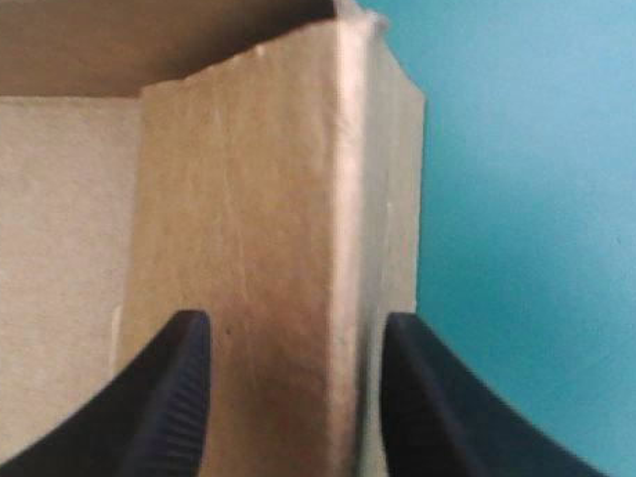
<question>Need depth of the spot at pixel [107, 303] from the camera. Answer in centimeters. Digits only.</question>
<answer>23.0</answer>
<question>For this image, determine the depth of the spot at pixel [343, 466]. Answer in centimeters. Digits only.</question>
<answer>11.8</answer>
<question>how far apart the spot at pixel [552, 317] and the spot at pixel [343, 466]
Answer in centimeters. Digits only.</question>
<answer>10.3</answer>
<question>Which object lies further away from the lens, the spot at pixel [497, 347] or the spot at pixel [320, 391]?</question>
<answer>spot at pixel [497, 347]</answer>
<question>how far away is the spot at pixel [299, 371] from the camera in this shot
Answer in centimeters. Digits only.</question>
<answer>12.5</answer>
